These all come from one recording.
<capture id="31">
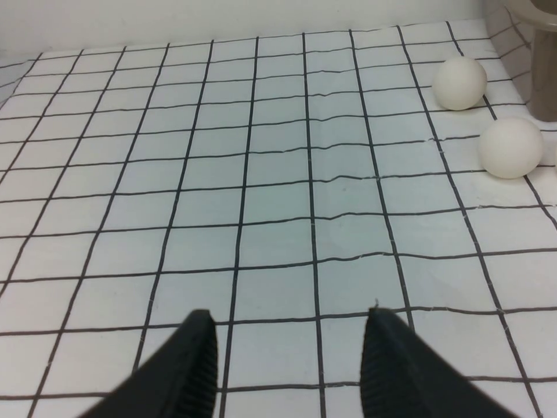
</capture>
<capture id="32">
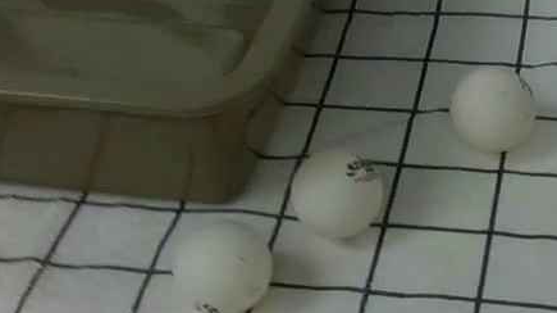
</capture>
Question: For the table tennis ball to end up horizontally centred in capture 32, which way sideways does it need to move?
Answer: left

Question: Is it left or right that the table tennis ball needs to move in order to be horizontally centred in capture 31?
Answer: left

